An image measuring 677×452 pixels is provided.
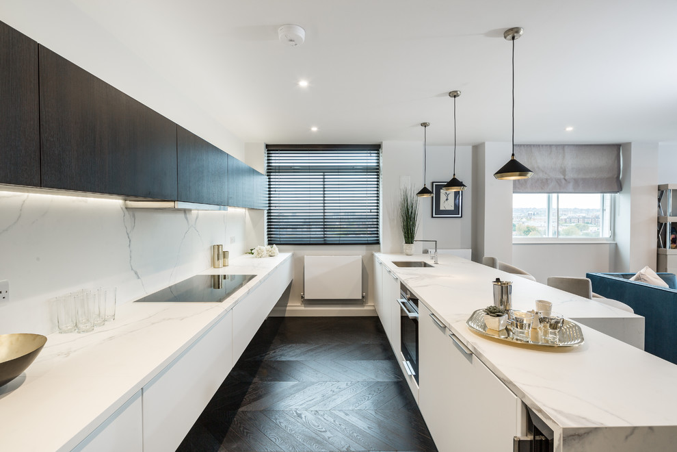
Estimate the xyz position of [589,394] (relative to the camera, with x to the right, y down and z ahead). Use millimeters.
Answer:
(690, 462, 885)

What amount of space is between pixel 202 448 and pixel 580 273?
5.45 metres

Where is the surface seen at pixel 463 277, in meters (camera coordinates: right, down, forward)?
(1.05, 0.43, 2.72)

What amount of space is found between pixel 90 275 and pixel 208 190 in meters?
0.96

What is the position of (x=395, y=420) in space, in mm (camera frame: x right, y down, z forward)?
(397, 1354, 2238)

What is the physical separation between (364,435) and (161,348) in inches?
57.7

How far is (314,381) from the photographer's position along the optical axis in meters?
2.75

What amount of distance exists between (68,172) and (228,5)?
111cm

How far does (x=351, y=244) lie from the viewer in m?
4.78

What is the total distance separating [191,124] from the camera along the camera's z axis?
9.39 feet

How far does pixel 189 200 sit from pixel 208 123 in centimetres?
151

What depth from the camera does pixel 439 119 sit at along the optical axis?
3523 millimetres

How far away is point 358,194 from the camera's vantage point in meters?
4.78

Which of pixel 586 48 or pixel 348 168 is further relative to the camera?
pixel 348 168

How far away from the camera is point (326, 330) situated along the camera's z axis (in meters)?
4.07

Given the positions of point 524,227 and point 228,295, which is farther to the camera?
point 524,227

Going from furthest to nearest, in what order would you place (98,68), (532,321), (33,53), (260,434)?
1. (260,434)
2. (98,68)
3. (532,321)
4. (33,53)

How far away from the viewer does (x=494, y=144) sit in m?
4.59

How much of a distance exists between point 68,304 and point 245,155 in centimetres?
343

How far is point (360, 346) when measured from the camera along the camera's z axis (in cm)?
351

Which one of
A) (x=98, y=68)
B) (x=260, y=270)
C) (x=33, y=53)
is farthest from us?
(x=260, y=270)

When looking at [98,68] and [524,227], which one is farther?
[524,227]

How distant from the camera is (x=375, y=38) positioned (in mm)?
1913
